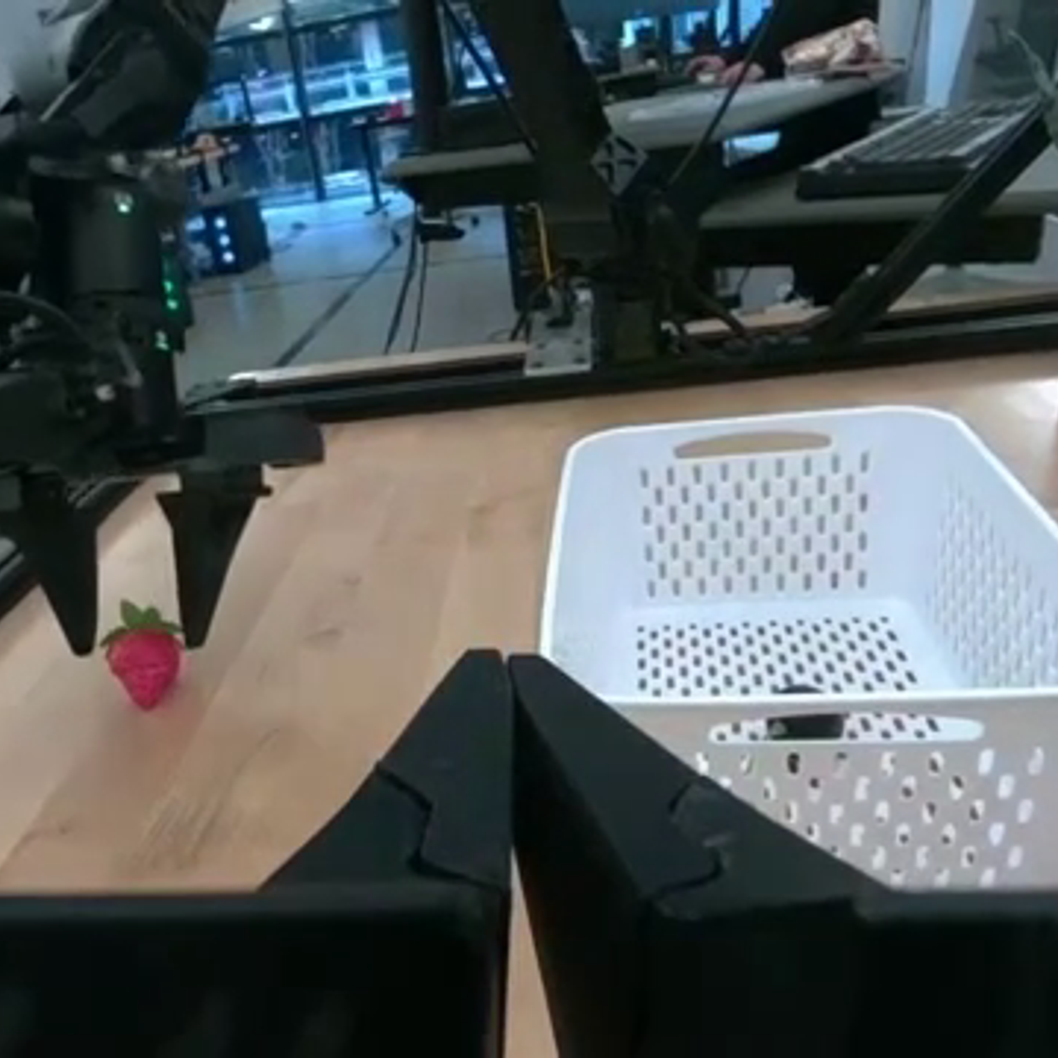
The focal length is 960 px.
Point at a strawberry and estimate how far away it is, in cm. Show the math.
Position in the image: (142, 645)
Edges: (115, 629), (175, 681)
Size in the image = √((175 − 115)² + (681 − 629)²) = 79 px
Physical size ≈ 3.4 cm
Distance from the camera = focal length × physical size / size in the image = 960 × 3.4 / 79 = 41.3 cm
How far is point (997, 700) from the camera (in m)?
0.214
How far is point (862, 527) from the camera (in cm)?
38.3
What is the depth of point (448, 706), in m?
0.091
